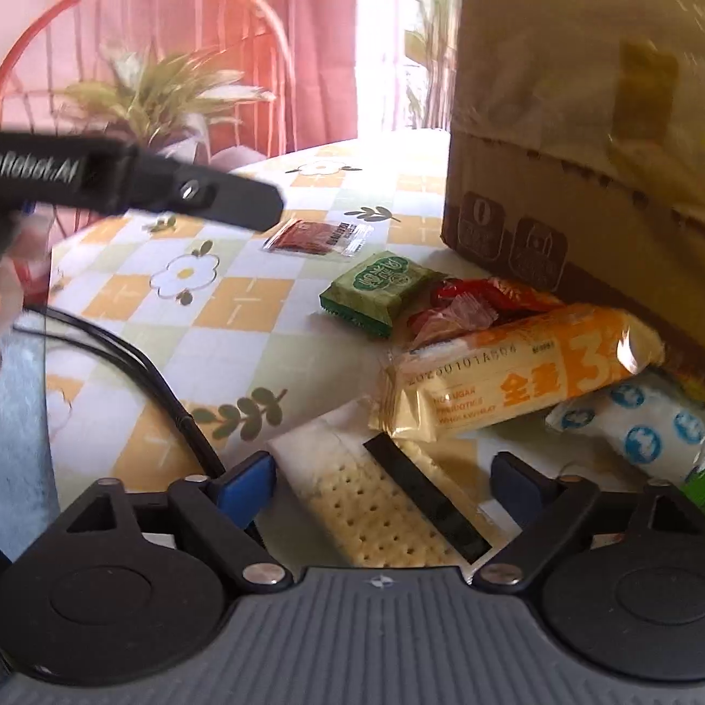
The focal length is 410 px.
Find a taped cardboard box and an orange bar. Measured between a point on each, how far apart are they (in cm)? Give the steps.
Taped cardboard box: pixel (629, 163), depth ~ 14.7 cm
Orange bar: pixel (521, 375), depth ~ 14.7 cm
Gap across the image ~ 11.6 cm
Depth gap = 14.7 - 14.7 = 0.0 cm
Straight-line distance = sqrt(gap across the image**2 + depth gap**2) = sqrt(11.6**2 + 0.0**2) = 11.6 cm
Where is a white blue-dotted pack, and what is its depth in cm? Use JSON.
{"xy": [640, 429], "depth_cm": 13.8}
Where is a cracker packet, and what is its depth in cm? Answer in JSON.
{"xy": [364, 505], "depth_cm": 12.2}
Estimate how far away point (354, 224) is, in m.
0.31
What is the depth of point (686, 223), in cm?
14.0
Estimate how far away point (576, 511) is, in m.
0.07
